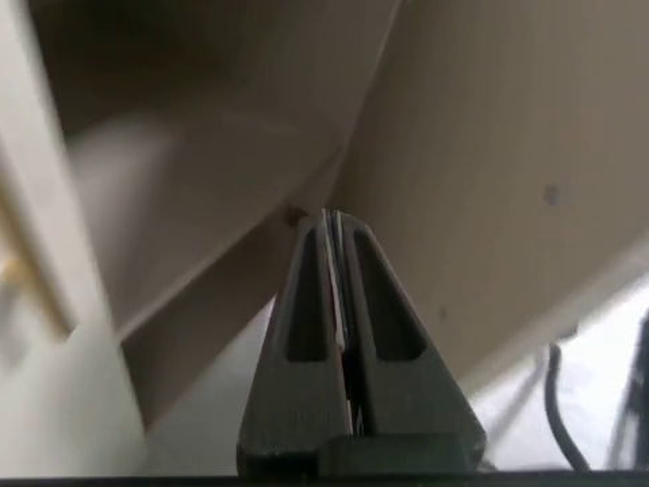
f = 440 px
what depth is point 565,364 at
0.849 m or so.
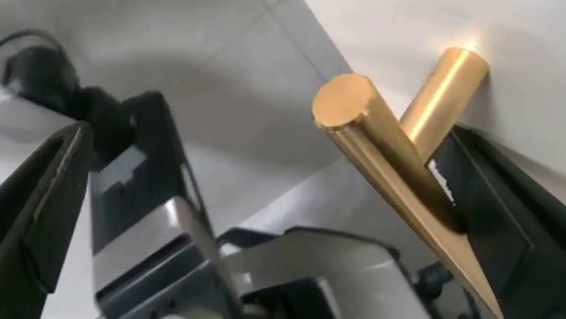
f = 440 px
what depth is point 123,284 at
0.455 m or so.
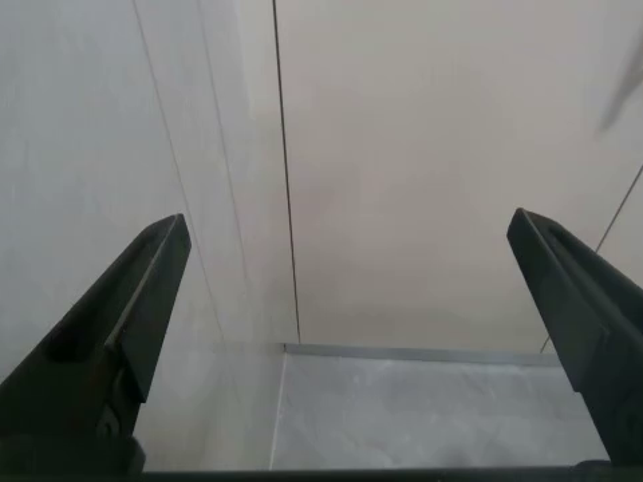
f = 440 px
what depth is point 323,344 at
0.736 m or so.
